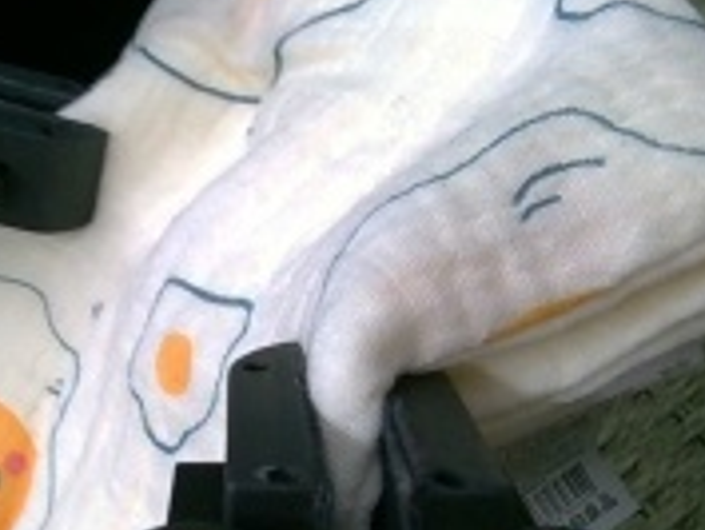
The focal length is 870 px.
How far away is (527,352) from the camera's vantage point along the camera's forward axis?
103 millimetres

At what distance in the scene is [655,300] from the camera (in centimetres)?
10.4

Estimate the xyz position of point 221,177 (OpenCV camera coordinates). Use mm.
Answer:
(-26, -17, 168)

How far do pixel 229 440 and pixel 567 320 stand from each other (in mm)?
42

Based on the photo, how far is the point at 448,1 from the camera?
0.139m

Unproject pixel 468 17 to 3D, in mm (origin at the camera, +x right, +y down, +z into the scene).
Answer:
(16, -36, 133)

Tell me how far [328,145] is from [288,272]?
26 millimetres

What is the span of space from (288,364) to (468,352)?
0.068ft

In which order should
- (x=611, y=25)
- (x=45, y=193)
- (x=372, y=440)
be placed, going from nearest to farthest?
(x=372, y=440), (x=611, y=25), (x=45, y=193)

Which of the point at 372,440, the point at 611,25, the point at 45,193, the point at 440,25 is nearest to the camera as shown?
the point at 372,440

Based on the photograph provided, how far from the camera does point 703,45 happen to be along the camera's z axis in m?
0.111

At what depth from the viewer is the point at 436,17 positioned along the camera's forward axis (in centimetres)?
13.9

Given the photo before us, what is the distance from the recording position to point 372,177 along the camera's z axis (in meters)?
0.131

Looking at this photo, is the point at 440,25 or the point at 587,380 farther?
the point at 440,25

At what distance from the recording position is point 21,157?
0.167m

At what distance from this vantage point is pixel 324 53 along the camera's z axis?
16.3cm

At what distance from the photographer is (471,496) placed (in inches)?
2.94

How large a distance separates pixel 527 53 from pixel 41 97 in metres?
0.106

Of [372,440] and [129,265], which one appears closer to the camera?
[372,440]

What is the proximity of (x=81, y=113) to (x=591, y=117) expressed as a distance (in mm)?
113

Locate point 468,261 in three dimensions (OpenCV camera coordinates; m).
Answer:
(0.013, 0.000, 0.100)

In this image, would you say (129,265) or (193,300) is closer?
(193,300)

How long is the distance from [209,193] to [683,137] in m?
0.090
